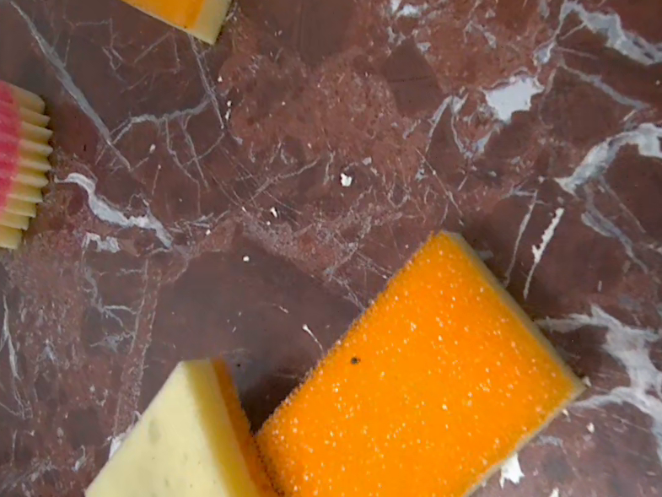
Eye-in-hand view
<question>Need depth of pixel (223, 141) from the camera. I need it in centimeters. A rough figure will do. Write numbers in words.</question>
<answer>thirty centimetres</answer>
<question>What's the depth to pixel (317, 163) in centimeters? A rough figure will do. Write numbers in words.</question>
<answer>twenty-six centimetres</answer>
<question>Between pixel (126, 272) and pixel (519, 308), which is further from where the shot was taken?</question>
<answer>pixel (126, 272)</answer>
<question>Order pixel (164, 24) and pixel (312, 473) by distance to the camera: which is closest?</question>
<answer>pixel (312, 473)</answer>
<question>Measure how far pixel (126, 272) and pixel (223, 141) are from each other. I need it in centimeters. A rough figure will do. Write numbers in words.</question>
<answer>nine centimetres</answer>
